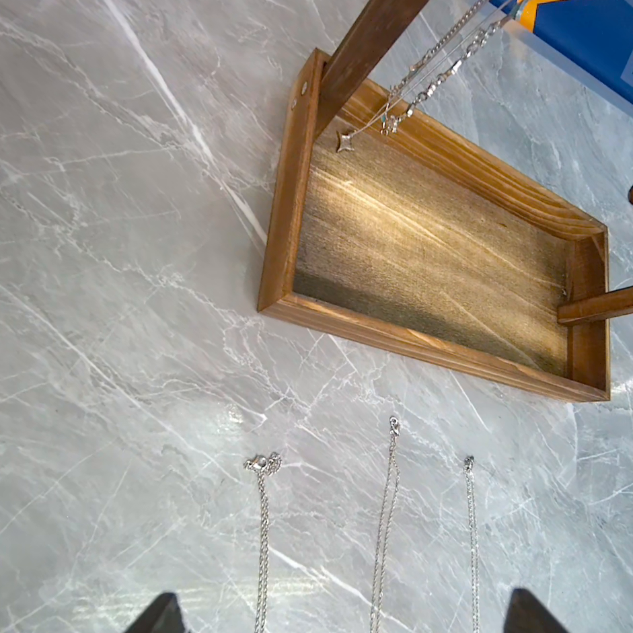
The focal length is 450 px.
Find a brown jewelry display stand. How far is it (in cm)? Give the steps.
Pixel: (430, 258)
Endpoints: (295, 80), (609, 370)
Apparent size = √((609 − 295)² + (370 − 80)²) = 427 px
True size ≈ 32.2 cm
Depth = focal length × true size / apparent size = 450 × 32.2 / 427 = 33.9 cm
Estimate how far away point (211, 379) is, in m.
0.250
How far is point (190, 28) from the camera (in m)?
0.270
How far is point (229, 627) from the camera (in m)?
0.239
